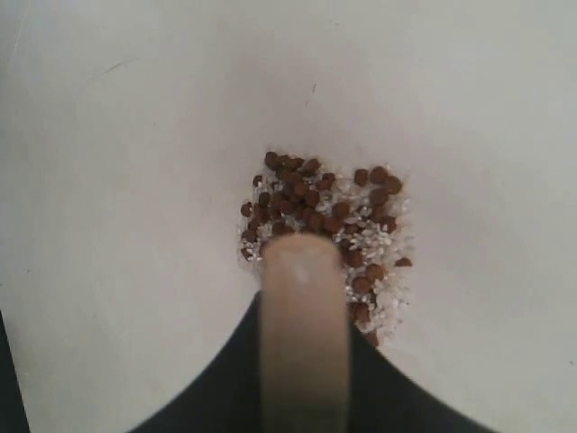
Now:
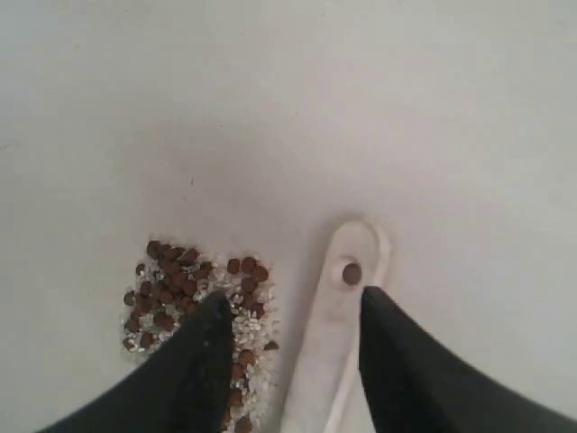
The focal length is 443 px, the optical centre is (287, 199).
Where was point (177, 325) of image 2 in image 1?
[297, 236]
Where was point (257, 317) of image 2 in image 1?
[388, 230]
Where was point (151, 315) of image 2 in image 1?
[269, 225]
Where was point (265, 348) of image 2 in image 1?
[396, 264]
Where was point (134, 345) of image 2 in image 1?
[252, 255]
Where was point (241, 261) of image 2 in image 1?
[370, 171]
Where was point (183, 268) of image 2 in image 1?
[304, 178]
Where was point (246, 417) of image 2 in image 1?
[373, 332]
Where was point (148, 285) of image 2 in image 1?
[266, 196]
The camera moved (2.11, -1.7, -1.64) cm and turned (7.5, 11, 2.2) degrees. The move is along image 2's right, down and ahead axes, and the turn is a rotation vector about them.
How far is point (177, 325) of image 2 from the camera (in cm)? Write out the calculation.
Match in image 1: (297, 236)
Lens distortion: small
Without the rotation = (297, 236) rotated by (-7.5, -11, -2.2) degrees = (213, 298)
Parallax in x = 213 - 177 = 36 px
Pixels from centre = 213 - 287 = -74 px
Depth = (focal length * move right - pixels from centre * move ahead) / parallax = (443 * 2.11 - (-74) * (-1.64)) / 36 = (934.73 - 121.36) / 36 = 813.37 / 36 = 22.6 cm
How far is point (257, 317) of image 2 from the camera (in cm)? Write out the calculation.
Match in image 1: (388, 230)
Lens distortion: small
Without the rotation = (388, 230) rotated by (-7.5, -11, -2.2) degrees = (304, 285)
Parallax in x = 304 - 257 = 47 px
Pixels from centre = 304 - 287 = 17 px
Depth = (focal length * move right - pixels from centre * move ahead) / parallax = (443 * 2.11 - 17 * (-1.64)) / 47 = (934.73 - (-27.88)) / 47 = 962.61 / 47 = 20.5 cm
